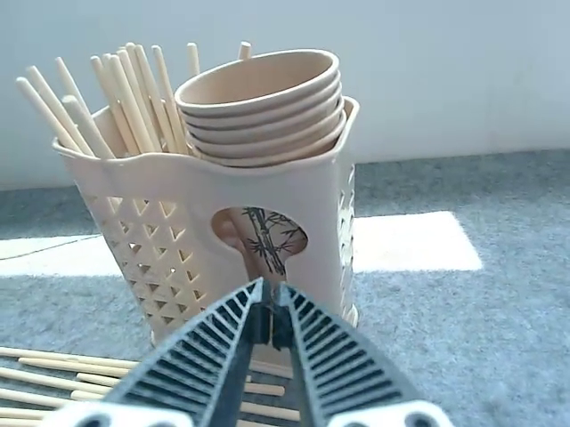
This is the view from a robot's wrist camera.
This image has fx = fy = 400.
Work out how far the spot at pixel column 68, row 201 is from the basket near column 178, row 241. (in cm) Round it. 34
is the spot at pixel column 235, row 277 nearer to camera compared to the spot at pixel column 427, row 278 Yes.
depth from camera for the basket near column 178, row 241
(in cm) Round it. 21
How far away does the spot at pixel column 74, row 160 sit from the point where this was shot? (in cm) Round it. 19
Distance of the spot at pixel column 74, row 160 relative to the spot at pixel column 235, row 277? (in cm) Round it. 10
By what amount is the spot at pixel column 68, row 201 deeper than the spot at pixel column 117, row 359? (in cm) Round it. 20
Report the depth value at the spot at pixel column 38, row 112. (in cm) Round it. 19
